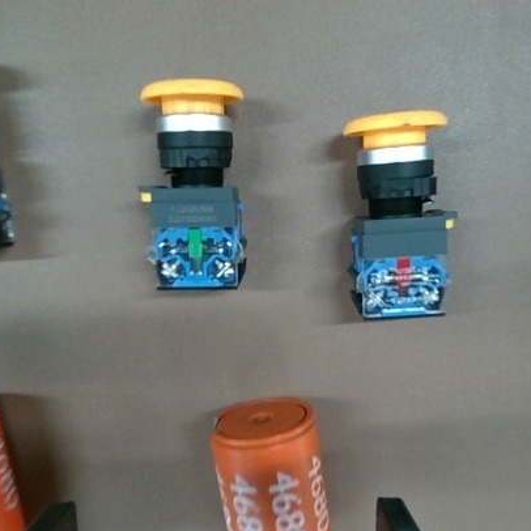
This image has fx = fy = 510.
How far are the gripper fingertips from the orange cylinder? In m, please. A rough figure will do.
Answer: 0.04
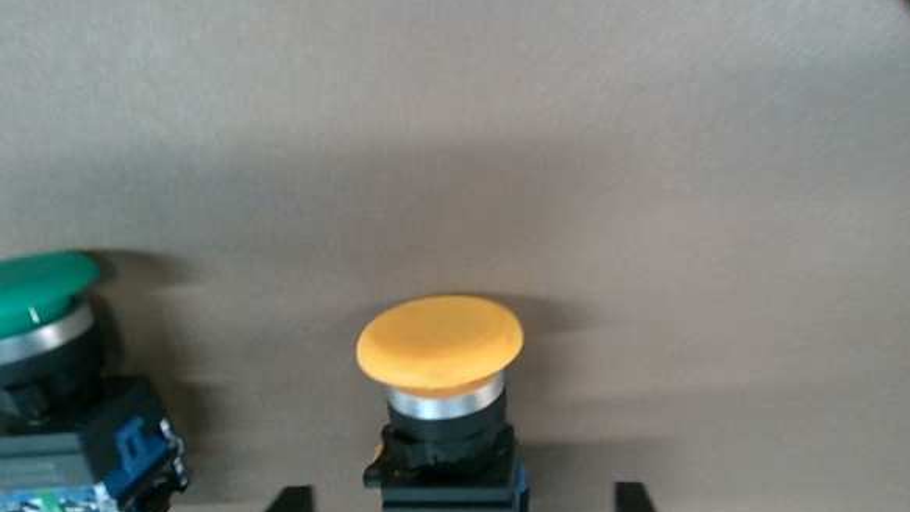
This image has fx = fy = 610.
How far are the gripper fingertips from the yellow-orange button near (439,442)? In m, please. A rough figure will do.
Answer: 0.03
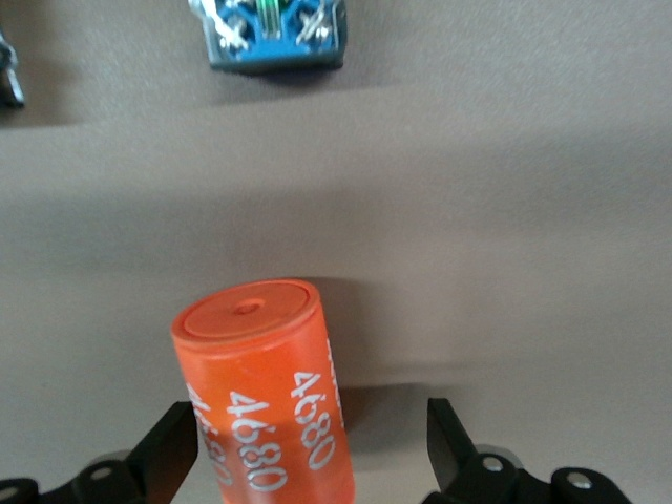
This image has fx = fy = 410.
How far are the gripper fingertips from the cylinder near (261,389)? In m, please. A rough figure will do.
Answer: 0.06
